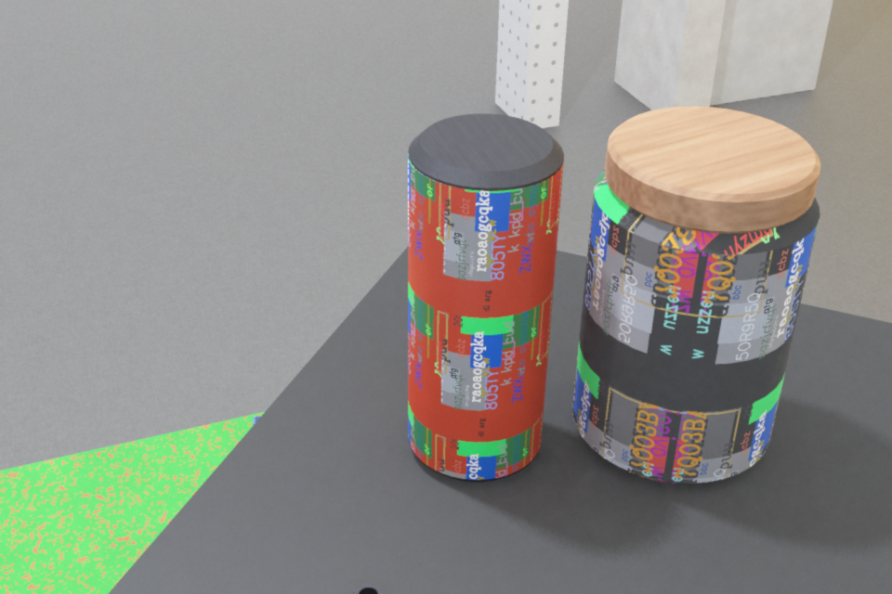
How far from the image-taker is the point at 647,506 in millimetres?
435

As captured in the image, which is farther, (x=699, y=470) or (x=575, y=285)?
(x=575, y=285)

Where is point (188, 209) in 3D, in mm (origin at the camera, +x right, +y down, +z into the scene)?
(-575, -196, 2569)

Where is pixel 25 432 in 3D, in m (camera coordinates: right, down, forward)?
(-0.701, 0.225, 1.922)

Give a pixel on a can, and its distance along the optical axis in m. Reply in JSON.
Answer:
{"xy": [480, 291], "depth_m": 0.392}

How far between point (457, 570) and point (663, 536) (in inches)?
3.06

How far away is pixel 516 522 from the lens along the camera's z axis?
0.43 meters

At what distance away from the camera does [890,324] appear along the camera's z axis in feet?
1.77

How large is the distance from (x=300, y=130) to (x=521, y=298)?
2.59m

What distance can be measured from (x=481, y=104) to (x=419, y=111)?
174mm

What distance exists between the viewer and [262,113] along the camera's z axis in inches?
118.19

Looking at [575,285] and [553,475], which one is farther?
[575,285]

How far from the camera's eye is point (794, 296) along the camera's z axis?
40.8 centimetres

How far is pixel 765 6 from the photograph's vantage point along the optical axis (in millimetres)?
2981

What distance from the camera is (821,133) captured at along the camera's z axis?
296.0cm

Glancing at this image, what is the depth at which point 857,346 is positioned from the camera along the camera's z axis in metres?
0.53

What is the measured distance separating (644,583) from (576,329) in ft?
0.51

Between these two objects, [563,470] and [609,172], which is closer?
[609,172]
